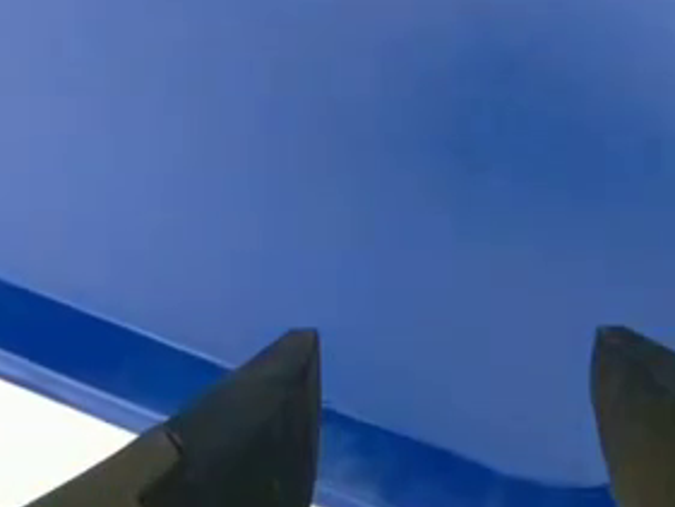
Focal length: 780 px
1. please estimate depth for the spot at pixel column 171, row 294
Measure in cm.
I'd say 23.7 cm.
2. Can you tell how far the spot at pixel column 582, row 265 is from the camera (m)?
I'd estimate 0.201 m.
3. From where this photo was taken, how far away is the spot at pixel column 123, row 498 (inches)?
About 2.4 in from the camera.
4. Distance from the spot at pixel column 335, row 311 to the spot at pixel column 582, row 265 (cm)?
7.0 cm
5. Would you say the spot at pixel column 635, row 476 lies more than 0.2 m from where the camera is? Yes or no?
no
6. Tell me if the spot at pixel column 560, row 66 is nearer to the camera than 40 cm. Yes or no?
yes
